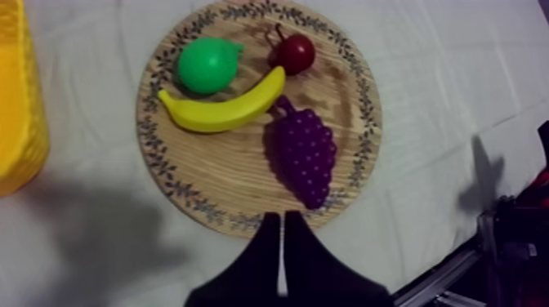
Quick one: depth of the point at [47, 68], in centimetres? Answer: 32.6 centimetres.
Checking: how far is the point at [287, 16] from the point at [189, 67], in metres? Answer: 0.172 metres.
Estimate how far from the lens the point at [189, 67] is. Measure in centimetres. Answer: 32.7 centimetres.
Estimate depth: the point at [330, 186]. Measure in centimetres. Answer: 40.4 centimetres.
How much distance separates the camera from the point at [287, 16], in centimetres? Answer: 41.4 centimetres.
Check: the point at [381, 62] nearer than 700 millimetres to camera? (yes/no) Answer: Yes.
